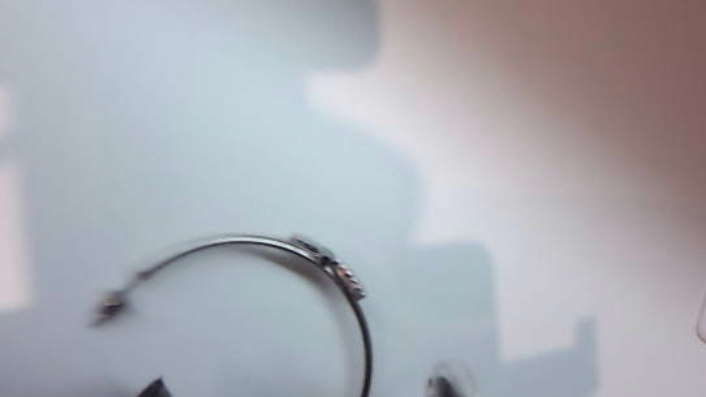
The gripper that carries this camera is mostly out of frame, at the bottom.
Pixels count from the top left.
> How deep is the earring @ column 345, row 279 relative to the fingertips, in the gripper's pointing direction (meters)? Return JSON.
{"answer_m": 0.034}
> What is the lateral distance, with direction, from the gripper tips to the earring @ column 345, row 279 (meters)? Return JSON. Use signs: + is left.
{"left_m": -0.005}
